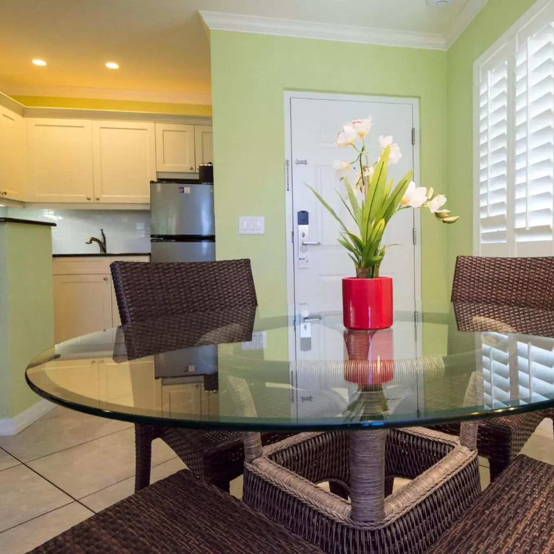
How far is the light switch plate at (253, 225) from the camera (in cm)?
281.2
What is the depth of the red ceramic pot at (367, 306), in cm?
108.8
